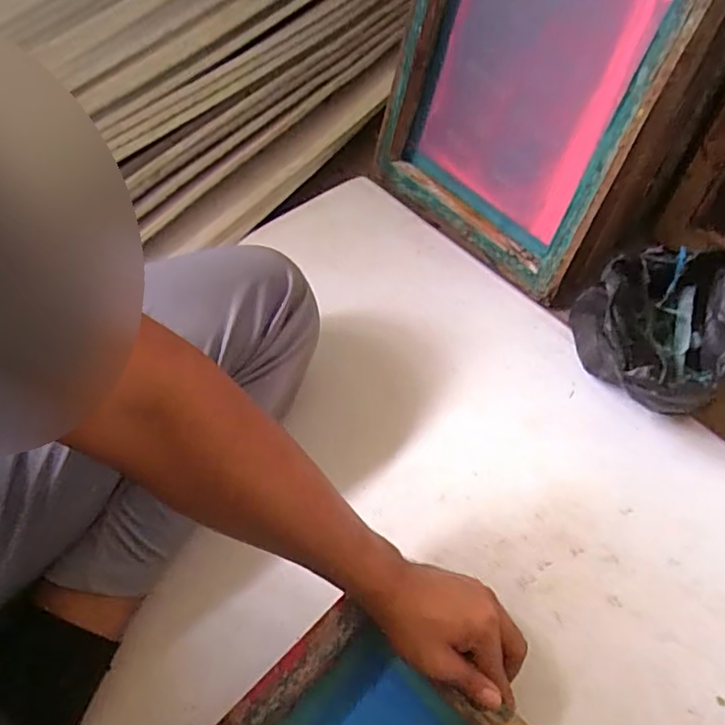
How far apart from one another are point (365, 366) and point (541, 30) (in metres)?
0.406

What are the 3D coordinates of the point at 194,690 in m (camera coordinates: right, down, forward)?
(-0.143, 0.281, 0.494)

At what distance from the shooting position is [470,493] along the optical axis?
0.571 metres

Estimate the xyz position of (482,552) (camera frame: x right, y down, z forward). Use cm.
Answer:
(11.4, 18.1, 54.1)

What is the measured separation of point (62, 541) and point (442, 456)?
35.0 centimetres

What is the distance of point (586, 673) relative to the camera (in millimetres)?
472

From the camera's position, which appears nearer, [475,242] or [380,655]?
[380,655]

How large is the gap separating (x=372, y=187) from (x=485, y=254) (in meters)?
0.200

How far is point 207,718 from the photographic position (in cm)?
48.7

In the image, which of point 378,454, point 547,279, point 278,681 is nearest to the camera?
point 278,681

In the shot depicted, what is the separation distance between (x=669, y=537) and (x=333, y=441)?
338 millimetres

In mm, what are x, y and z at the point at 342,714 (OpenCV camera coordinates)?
(-16, 292, 473)

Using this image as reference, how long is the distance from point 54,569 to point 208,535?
0.123 metres

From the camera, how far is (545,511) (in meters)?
0.551

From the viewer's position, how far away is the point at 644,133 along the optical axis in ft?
1.861

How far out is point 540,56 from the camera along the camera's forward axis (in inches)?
25.07

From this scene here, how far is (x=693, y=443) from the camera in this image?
570mm

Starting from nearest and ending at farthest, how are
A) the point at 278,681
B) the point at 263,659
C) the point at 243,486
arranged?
the point at 243,486
the point at 278,681
the point at 263,659

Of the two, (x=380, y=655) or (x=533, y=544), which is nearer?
(x=380, y=655)

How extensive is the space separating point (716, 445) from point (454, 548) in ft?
0.942

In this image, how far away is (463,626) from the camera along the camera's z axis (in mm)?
432

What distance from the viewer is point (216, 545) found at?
53.5 cm

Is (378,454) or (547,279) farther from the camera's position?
(547,279)
